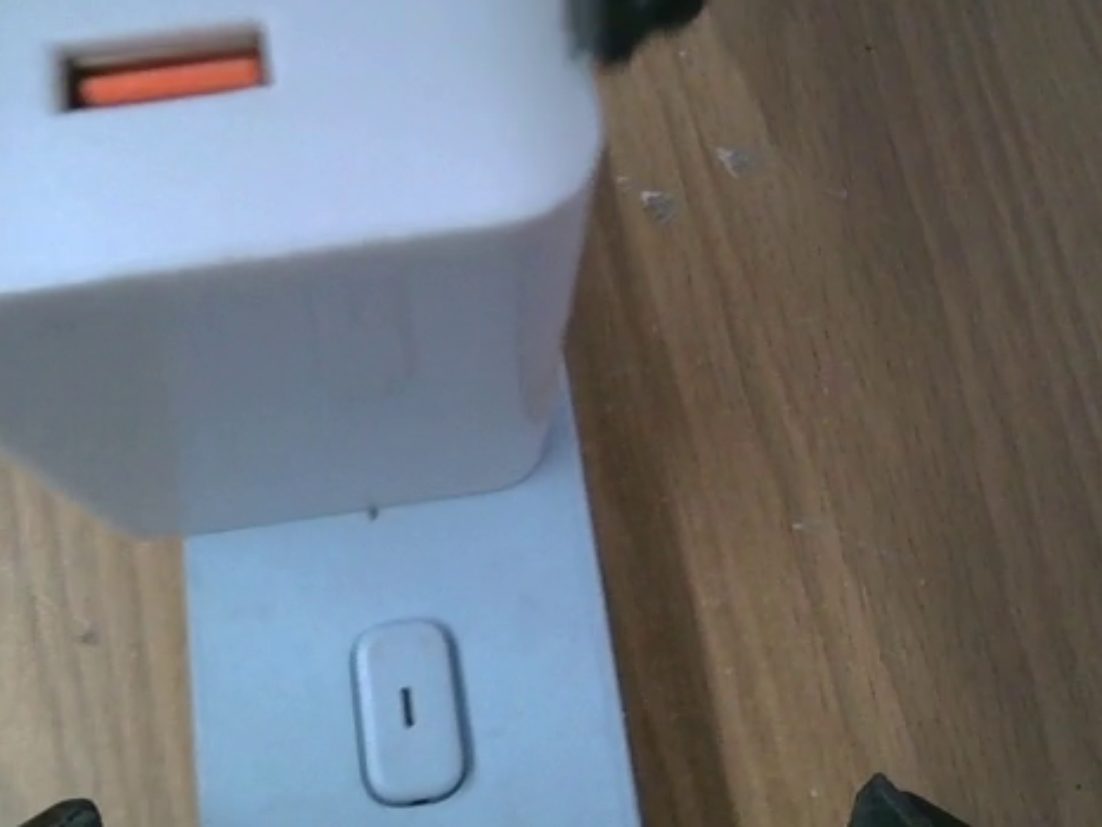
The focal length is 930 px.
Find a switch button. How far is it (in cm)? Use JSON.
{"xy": [403, 660], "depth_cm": 9.3}
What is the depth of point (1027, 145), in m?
0.147
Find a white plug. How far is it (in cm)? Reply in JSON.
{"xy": [221, 235], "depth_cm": 5.1}
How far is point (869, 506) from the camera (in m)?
0.130
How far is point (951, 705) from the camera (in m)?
0.123
